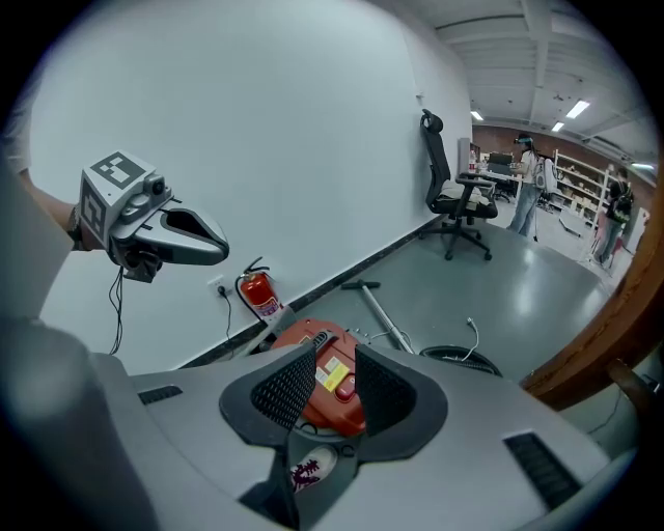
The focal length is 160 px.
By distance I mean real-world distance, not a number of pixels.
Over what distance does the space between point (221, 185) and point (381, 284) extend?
1.06 m

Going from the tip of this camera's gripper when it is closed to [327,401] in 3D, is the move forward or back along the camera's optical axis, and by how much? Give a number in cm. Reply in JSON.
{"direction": "forward", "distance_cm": 14.2}

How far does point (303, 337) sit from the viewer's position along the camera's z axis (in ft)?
1.20

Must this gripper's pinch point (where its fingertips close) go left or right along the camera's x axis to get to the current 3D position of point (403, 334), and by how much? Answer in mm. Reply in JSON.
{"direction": "right", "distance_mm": 376}

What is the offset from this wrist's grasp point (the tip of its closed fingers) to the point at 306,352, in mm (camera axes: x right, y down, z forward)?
(-10, 4, -11)

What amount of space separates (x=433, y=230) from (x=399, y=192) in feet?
1.85

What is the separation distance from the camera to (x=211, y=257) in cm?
15.0

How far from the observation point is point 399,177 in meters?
1.03

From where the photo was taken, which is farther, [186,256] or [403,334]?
[403,334]

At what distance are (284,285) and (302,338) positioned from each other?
0.55 meters

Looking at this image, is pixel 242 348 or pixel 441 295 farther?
pixel 441 295

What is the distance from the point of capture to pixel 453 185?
3.335 feet

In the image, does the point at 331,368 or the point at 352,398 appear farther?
the point at 331,368

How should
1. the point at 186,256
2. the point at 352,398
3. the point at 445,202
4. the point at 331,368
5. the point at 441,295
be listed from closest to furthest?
the point at 186,256 → the point at 352,398 → the point at 331,368 → the point at 441,295 → the point at 445,202

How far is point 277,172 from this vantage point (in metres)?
0.61

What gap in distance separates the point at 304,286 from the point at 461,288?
1039 mm

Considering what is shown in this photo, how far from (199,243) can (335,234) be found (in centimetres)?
82.1

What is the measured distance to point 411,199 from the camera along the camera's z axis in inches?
47.81

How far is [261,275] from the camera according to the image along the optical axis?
68.0 centimetres

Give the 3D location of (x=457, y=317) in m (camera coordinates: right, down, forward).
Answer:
(0.706, 0.292, 0.725)

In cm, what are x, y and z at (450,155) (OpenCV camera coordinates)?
(139.4, -130.9, 134.6)

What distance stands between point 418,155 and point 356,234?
91.3 centimetres

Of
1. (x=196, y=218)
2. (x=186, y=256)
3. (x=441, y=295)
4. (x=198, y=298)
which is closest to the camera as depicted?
(x=186, y=256)

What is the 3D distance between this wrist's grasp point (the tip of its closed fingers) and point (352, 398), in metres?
0.24

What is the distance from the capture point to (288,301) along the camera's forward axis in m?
0.93

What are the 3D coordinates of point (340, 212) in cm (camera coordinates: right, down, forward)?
(5.1, -31.5, 88.1)

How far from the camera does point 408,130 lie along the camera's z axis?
88.7 centimetres
